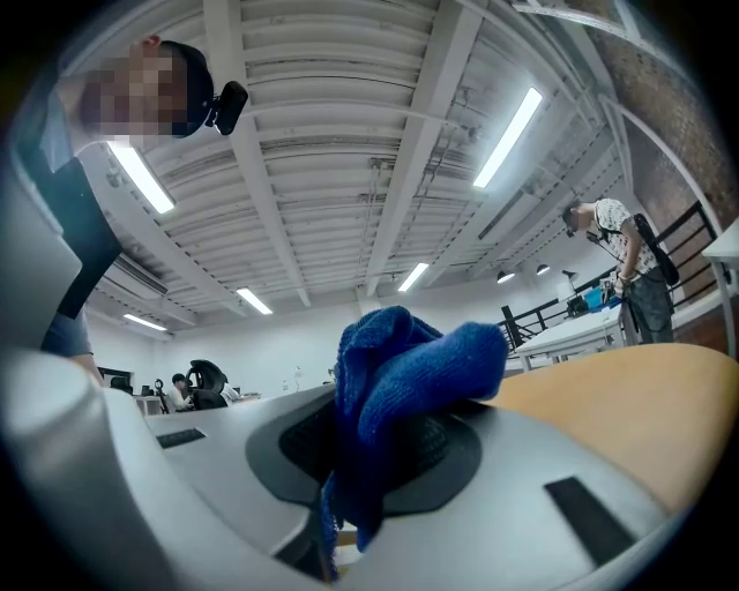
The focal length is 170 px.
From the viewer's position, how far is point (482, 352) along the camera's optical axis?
7.1 cm

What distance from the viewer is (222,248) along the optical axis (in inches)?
85.77

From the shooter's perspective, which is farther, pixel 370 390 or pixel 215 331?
pixel 215 331

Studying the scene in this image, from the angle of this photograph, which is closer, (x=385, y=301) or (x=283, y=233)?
(x=283, y=233)

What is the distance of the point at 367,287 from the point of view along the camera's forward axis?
13.515 feet

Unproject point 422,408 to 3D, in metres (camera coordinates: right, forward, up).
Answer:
(0.026, 0.072, -0.055)

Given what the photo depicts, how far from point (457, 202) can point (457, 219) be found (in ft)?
1.557

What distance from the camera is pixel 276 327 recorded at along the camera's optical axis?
12.514ft

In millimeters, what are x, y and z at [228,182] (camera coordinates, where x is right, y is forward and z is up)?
(-1527, 1398, 1205)

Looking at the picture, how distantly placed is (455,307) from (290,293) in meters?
4.296

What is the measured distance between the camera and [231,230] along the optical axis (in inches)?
77.44

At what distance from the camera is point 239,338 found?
3.544 metres

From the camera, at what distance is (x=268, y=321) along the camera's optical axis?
383.0cm

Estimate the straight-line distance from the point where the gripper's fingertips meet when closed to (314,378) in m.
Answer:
4.042

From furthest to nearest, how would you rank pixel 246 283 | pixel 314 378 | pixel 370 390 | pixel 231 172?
pixel 314 378, pixel 246 283, pixel 231 172, pixel 370 390

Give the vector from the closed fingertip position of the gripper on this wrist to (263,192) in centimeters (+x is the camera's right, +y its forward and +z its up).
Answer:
(-105.4, 136.3, 108.3)

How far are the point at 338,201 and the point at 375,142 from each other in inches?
33.49

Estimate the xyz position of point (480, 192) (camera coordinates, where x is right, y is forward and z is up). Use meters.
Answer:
(1.854, 2.329, 1.663)

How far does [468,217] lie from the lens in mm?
2883

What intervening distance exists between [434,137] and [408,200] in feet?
2.533

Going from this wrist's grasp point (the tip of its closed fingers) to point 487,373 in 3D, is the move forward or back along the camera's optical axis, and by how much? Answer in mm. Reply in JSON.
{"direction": "back", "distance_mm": 37}

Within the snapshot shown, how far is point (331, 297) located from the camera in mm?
4330

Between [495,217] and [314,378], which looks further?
[314,378]

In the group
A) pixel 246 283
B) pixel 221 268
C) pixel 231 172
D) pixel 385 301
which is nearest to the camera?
pixel 231 172

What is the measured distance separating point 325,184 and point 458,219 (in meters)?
2.477

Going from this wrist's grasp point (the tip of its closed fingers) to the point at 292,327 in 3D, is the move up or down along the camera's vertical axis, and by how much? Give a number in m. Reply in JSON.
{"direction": "down", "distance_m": 0.752}

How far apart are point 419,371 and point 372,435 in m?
0.043
